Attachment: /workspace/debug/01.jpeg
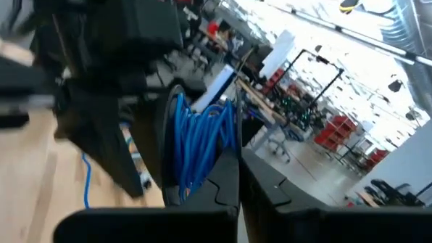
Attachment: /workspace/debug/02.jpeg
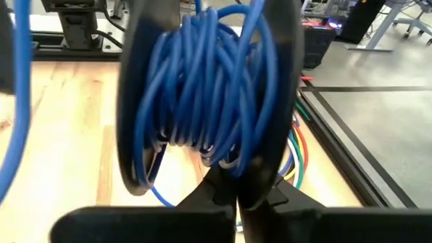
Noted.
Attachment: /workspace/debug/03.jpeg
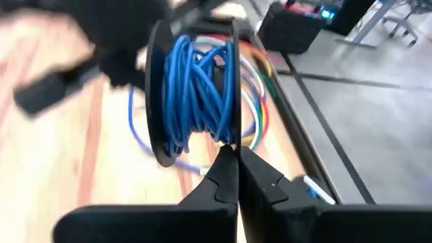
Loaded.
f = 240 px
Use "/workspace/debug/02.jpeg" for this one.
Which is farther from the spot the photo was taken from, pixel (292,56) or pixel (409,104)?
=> pixel (409,104)
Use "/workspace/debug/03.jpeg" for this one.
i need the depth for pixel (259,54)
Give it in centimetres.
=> 50.8
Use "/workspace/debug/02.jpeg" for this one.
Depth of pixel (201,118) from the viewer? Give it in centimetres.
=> 7.8
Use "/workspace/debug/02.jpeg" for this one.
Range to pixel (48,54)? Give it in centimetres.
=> 39.3
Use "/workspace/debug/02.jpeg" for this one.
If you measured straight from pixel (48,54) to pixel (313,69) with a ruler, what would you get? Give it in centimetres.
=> 223.6
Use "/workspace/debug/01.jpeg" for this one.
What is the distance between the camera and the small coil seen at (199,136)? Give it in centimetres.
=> 11.2
